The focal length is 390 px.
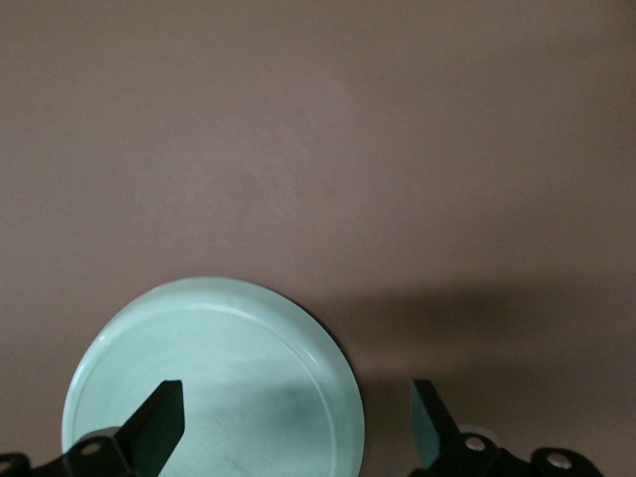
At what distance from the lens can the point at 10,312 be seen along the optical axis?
0.241 m

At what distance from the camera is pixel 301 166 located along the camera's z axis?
0.228 meters

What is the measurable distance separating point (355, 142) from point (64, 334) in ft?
0.709

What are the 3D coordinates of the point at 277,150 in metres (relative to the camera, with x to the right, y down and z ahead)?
(-0.026, -0.055, 0.229)

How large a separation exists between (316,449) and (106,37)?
27.3cm

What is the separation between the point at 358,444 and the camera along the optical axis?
0.736ft

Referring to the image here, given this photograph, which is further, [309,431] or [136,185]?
[136,185]

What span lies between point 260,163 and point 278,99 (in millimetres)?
39

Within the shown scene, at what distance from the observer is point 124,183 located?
235 mm

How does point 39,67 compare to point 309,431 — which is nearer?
point 309,431

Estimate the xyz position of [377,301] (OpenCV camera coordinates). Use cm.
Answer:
(3.3, 3.5, 22.9)

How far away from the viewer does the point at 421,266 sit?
227 millimetres

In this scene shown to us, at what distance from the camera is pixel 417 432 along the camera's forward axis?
0.449ft

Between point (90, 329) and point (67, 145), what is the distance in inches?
4.53

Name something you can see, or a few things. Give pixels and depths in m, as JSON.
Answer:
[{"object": "green plate", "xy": [214, 378], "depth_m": 0.219}]

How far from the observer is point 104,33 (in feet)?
0.761

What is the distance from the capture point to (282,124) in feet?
0.749
